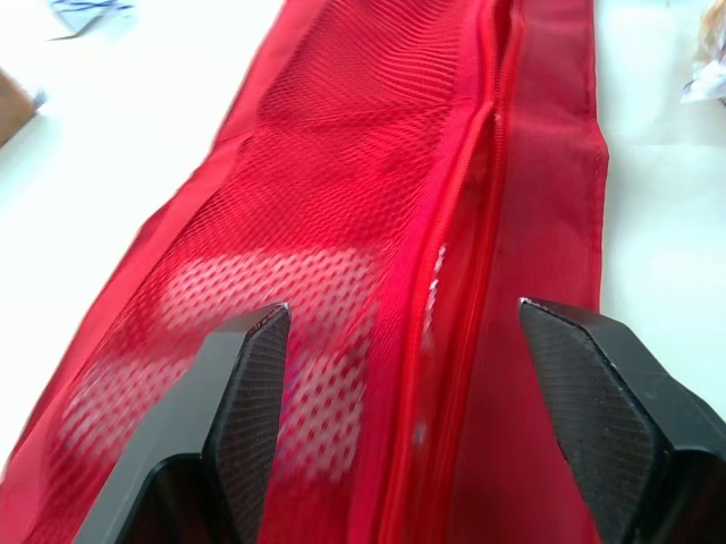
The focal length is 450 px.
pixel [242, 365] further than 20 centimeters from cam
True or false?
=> false
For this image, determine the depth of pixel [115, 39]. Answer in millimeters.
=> 372 millimeters
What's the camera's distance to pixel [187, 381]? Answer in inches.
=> 2.7 inches
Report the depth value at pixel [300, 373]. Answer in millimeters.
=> 116 millimeters
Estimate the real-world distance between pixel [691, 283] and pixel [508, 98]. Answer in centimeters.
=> 8.5 centimeters
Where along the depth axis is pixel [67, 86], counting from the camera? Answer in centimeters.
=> 34.6 centimeters
